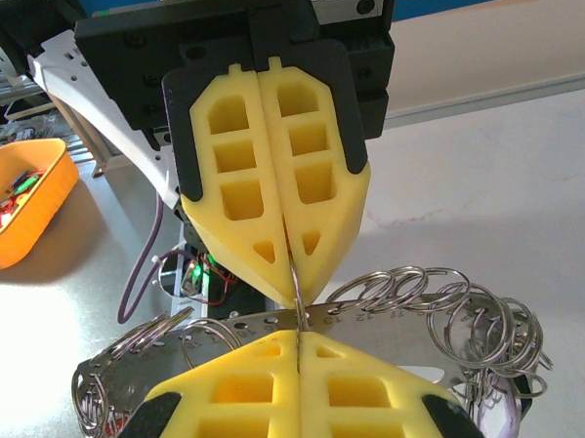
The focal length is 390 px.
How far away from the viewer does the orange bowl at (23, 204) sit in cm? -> 55.4cm
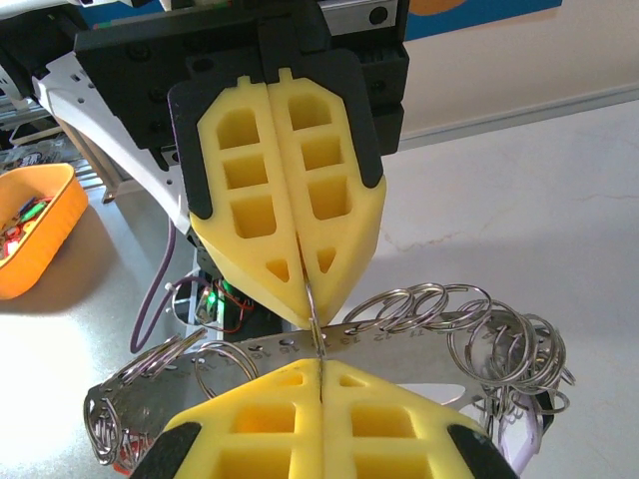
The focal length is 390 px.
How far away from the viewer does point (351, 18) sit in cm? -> 12.5cm
